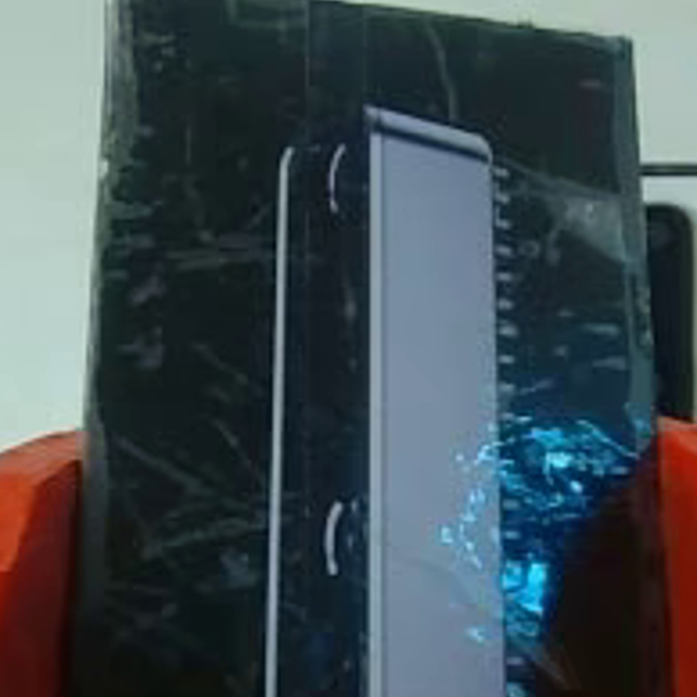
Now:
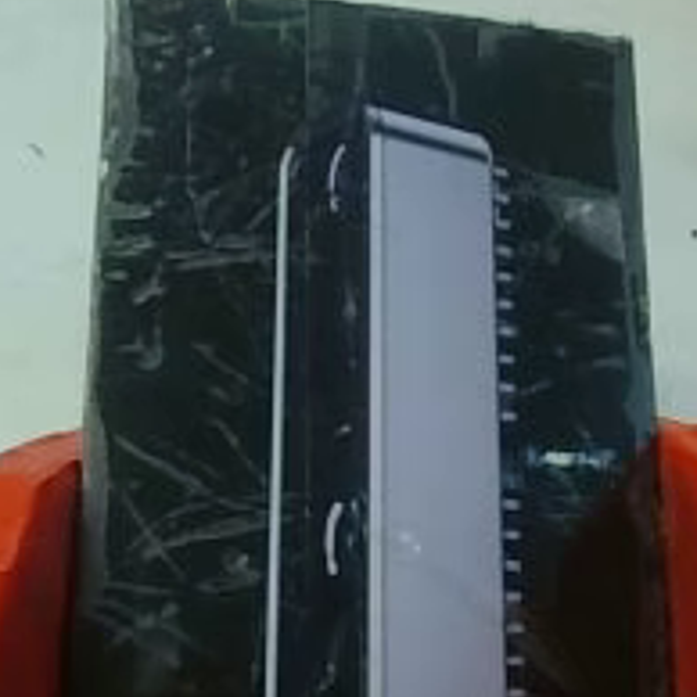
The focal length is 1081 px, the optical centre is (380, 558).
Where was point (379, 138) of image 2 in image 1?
moved
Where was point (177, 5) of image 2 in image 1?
moved
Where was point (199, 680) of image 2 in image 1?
moved
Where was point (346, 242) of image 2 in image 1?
moved
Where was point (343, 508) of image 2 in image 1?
moved
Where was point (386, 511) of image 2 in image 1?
moved
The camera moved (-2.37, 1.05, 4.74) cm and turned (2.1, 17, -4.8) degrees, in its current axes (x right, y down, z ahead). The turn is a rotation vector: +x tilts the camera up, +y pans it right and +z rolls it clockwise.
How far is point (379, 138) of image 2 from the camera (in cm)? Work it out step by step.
Match in image 1: it moved, so can't triangulate
Depth by eye ≈ 12.5 cm
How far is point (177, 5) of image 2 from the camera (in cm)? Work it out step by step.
Match in image 1: it moved, so can't triangulate
Depth by eye ≈ 12.8 cm
